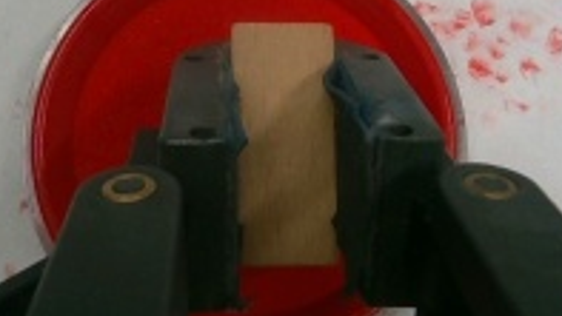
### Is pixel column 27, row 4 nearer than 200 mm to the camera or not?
yes

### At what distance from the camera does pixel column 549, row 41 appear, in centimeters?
13.0

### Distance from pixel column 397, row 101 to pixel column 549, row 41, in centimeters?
5.9

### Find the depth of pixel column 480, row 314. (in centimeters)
6.8

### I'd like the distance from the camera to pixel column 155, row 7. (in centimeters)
11.4

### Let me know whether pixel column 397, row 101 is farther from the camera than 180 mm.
no

